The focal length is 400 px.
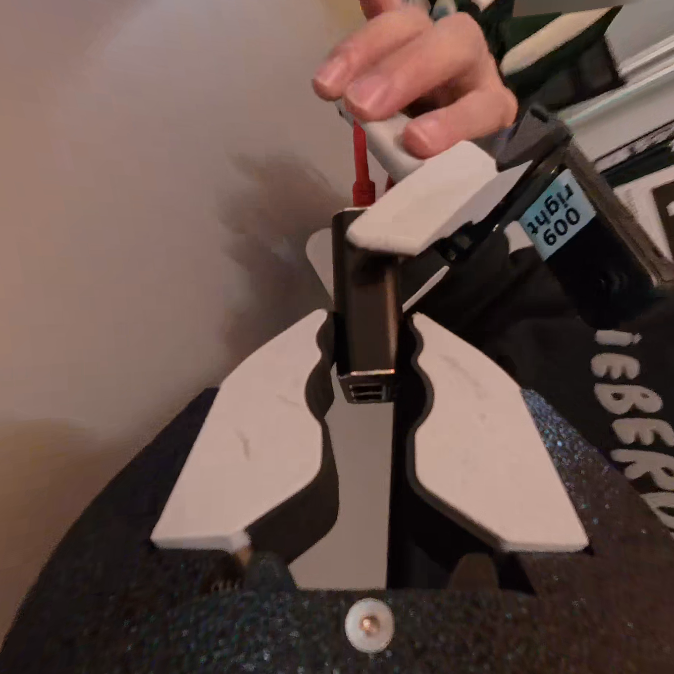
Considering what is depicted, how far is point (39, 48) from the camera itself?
191mm

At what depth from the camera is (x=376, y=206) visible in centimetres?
11.5

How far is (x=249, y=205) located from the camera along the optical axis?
0.27m

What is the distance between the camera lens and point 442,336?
0.360 feet

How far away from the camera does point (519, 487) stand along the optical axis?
0.219 ft

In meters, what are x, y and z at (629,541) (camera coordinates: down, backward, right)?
(0.032, -0.057, 0.046)

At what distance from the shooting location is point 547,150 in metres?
0.16

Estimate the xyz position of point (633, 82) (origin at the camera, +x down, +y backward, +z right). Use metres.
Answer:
(-2.051, -3.062, 2.419)

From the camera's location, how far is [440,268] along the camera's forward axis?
0.630 feet

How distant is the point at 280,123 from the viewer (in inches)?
12.38

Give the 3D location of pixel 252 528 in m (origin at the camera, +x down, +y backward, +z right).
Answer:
(0.031, -0.064, -0.013)

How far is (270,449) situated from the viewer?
0.08 meters

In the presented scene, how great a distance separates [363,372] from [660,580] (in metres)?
0.08

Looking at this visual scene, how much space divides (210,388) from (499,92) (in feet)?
0.52
